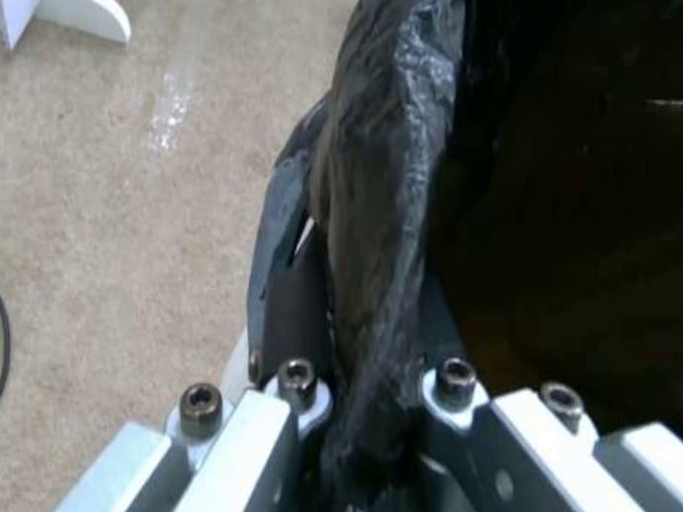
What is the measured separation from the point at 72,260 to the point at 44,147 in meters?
0.152

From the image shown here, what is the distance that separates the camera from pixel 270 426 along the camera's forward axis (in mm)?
84

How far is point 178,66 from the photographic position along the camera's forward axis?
0.796 m

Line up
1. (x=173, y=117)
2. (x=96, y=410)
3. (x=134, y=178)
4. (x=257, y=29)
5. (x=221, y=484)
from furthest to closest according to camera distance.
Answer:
(x=257, y=29)
(x=173, y=117)
(x=134, y=178)
(x=96, y=410)
(x=221, y=484)

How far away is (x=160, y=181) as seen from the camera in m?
0.677

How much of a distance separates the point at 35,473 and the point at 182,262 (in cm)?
25.2

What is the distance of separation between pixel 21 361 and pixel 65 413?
0.068 meters

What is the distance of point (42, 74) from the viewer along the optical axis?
688 millimetres

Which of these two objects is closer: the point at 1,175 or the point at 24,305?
the point at 24,305

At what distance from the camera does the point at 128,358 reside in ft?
1.779

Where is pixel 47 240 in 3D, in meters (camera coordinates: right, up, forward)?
(-0.367, 0.015, 0.574)

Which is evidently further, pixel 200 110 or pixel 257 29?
pixel 257 29

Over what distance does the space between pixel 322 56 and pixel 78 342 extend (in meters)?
0.613

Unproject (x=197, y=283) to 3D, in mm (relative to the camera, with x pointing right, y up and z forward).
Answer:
(-189, -27, 621)

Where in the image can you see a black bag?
(579,156)

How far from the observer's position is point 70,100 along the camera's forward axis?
687 mm

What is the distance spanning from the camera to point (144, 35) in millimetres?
802

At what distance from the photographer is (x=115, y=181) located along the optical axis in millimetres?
649
